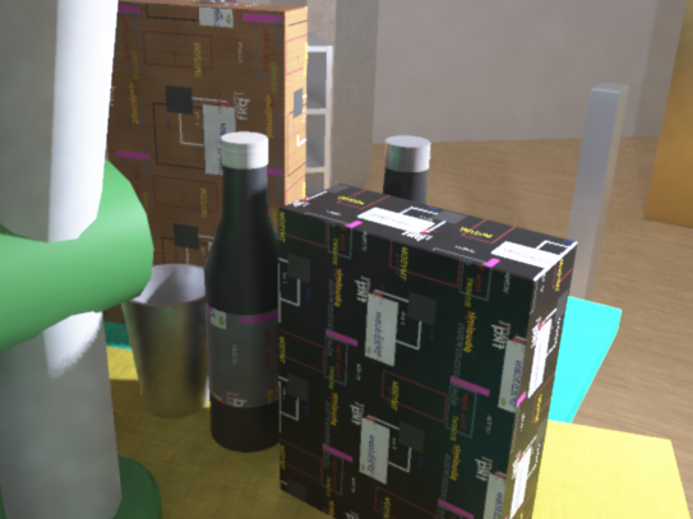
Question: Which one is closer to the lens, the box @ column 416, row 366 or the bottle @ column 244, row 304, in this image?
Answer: the box

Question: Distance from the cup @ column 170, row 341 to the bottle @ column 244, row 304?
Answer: 84mm

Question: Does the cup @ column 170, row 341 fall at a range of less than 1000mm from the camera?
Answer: yes

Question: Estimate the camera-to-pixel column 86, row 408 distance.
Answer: 395mm

